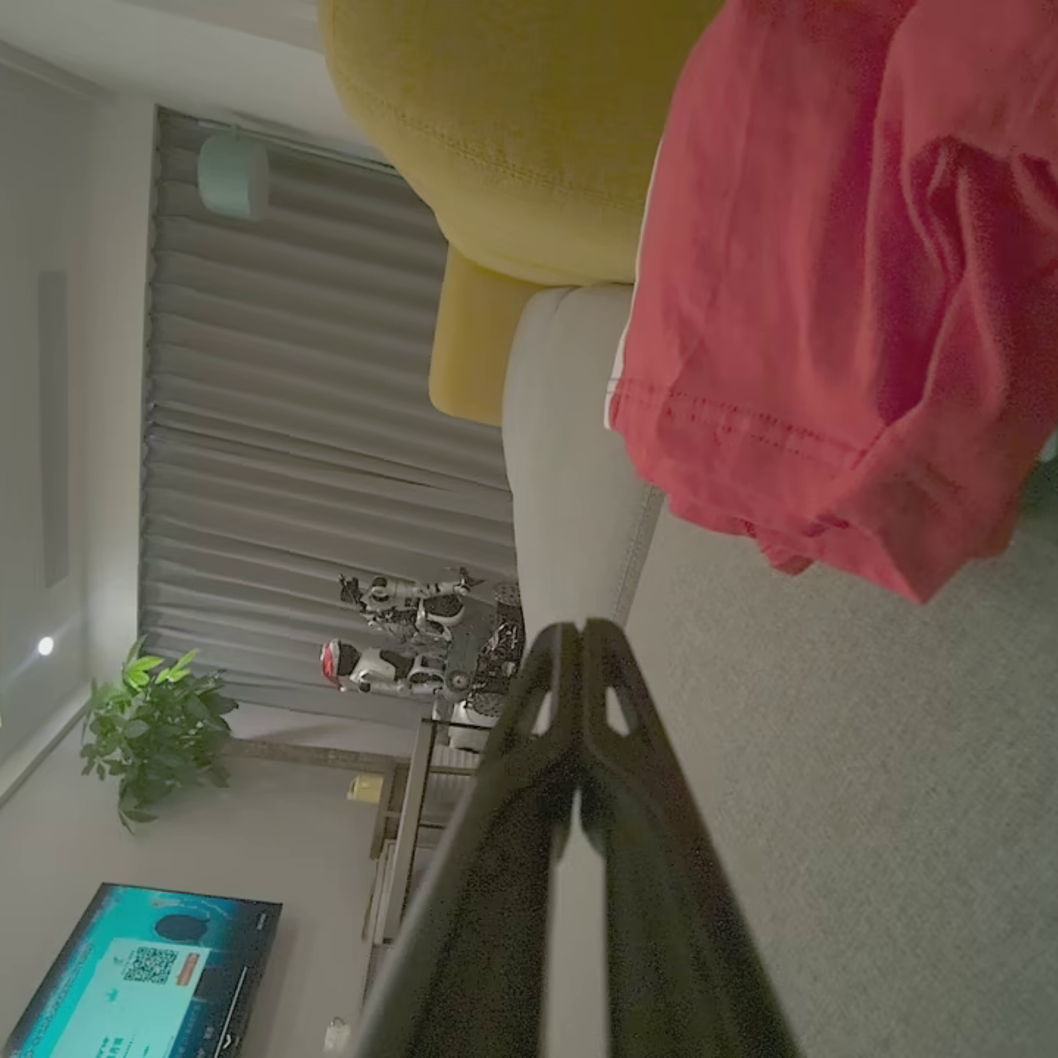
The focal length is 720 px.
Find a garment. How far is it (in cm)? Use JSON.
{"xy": [933, 159], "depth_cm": 11.8}
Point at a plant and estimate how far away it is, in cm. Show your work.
Position in the image: (156, 732)
Edge pixels: (124, 664), (183, 787)
Span in pixels = √((183 − 124)² + (787 − 664)²) = 136 px
Physical span ≈ 67.0 cm
Distance from the camera = focal length × physical span / span in pixels = 720 × 67.0 / 136 = 354.7 cm
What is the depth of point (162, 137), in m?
3.252
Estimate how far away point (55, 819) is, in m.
3.279
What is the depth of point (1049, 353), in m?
0.123
